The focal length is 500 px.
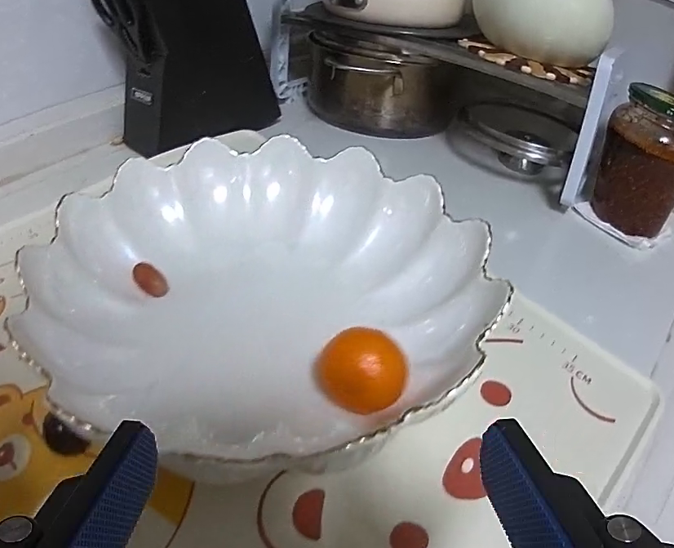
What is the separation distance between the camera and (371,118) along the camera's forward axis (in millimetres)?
577

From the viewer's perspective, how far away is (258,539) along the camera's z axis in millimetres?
215

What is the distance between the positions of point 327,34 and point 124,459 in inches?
22.33

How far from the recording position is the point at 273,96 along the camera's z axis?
56.5 cm

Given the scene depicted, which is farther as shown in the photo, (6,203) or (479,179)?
(479,179)

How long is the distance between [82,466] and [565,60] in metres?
0.547

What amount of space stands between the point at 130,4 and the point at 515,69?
1.209 feet

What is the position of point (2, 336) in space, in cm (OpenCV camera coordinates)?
(-23.5, 4.3, 29.6)

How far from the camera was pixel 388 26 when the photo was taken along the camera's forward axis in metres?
0.519

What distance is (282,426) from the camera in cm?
26.0

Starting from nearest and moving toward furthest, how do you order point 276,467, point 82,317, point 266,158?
point 276,467 → point 82,317 → point 266,158

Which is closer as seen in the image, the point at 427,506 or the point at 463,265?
the point at 427,506

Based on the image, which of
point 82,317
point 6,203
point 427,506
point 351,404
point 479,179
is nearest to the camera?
point 427,506

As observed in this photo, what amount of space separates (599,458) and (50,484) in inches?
12.38

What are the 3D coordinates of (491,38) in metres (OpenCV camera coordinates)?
(0.171, -0.257, 0.491)

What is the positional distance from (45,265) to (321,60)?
0.427m

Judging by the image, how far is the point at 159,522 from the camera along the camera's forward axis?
0.215 meters

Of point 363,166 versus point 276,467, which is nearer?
point 276,467

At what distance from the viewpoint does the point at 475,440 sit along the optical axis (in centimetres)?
27.0

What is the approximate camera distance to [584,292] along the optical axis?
389 mm

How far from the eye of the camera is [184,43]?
43.9 centimetres

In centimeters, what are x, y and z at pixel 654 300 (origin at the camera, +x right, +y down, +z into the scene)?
(28.6, 2.2, 38.8)

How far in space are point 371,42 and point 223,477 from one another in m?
0.485
